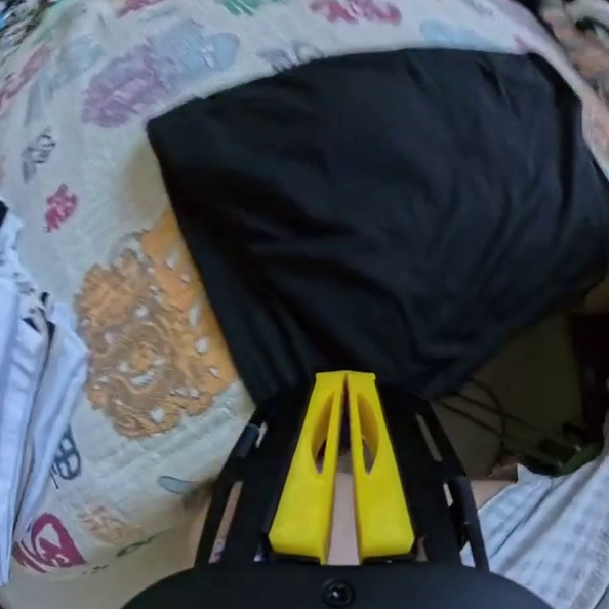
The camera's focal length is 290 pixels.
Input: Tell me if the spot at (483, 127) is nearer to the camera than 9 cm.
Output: no
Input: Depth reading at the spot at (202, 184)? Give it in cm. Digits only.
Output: 20.6
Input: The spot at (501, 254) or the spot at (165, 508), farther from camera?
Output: spot at (501, 254)
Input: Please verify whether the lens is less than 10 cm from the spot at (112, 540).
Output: no
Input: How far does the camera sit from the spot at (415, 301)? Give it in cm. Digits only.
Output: 19.4
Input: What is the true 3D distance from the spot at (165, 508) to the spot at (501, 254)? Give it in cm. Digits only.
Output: 34.9
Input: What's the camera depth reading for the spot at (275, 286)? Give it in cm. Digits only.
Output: 19.6
